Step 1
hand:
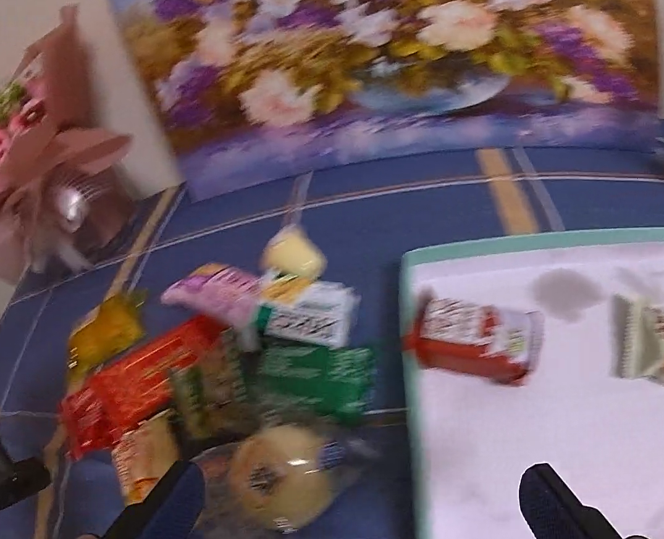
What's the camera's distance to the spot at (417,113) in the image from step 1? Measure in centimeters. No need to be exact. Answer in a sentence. The distance from the camera to the spot at (417,113) in the image from step 1 comes out to 38 cm.
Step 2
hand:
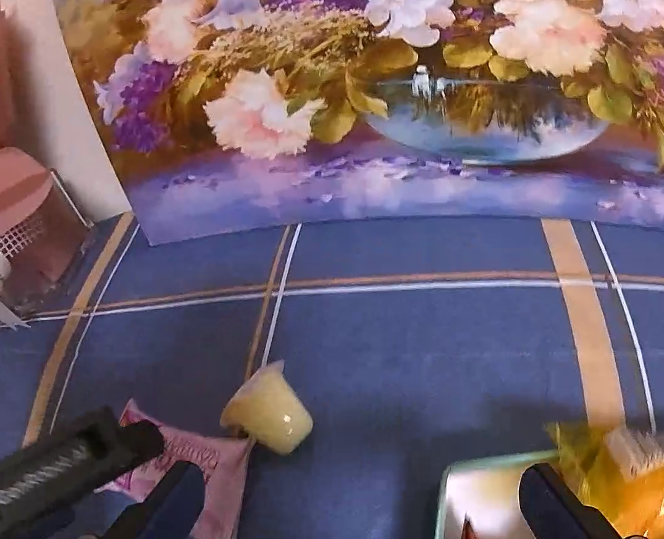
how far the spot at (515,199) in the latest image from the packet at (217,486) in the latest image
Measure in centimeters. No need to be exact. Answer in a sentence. The estimated distance from the packet at (217,486) in the latest image to the spot at (515,199) in the latest image is 27 cm.
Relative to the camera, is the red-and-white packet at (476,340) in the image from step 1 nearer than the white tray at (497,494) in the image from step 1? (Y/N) N
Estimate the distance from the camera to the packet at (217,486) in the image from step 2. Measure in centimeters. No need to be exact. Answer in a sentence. Along the camera's viewing axis, the packet at (217,486) in the image from step 2 is 16 cm out.
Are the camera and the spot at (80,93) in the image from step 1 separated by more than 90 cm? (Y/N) N
